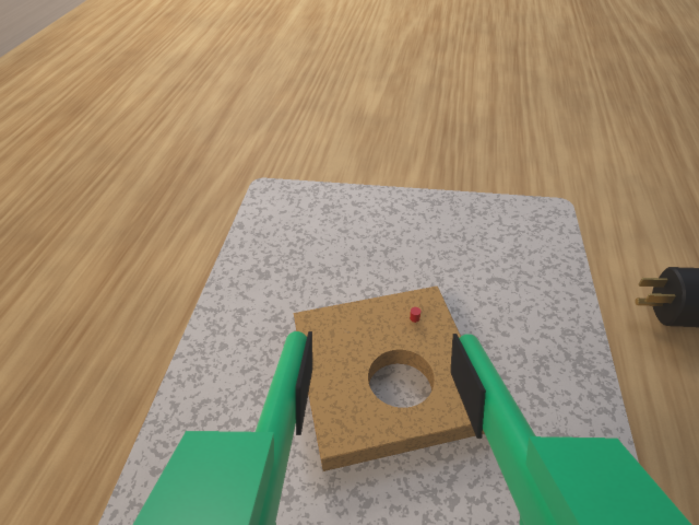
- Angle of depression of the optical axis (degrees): 46
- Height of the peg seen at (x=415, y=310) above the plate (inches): 0.3
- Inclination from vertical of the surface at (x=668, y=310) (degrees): 0
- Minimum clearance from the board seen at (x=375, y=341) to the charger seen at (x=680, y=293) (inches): 4.5
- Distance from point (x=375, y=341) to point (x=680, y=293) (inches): 7.0
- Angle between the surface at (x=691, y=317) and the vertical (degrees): 1
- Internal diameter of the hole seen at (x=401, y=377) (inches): 1.4
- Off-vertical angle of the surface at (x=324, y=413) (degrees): 90
